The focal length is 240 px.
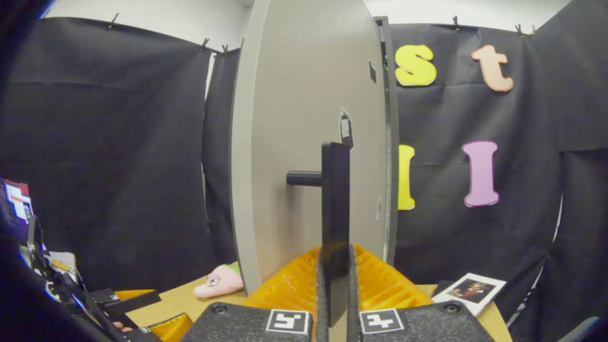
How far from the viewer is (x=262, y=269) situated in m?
0.117

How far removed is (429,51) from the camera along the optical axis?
86.4 centimetres

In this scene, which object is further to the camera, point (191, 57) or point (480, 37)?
point (191, 57)

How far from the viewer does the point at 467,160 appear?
79.2 centimetres

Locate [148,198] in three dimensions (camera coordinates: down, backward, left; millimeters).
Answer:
(157, -898, 739)

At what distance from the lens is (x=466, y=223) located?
2.547 feet

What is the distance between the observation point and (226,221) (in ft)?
3.606

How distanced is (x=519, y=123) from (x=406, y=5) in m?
0.993

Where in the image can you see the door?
[304,133]

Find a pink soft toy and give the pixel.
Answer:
(219, 281)

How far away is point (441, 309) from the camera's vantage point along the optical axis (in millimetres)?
59

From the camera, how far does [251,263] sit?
0.117 metres

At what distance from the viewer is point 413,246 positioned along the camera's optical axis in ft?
2.818

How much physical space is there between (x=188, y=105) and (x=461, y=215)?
150.5cm

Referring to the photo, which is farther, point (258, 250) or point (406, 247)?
point (406, 247)

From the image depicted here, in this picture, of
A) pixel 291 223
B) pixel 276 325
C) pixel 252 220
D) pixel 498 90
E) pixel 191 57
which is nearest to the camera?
pixel 276 325

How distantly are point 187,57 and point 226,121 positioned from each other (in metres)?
0.557

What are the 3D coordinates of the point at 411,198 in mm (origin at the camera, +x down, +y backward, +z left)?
(139, -879, -448)

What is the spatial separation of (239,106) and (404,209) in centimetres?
92.2
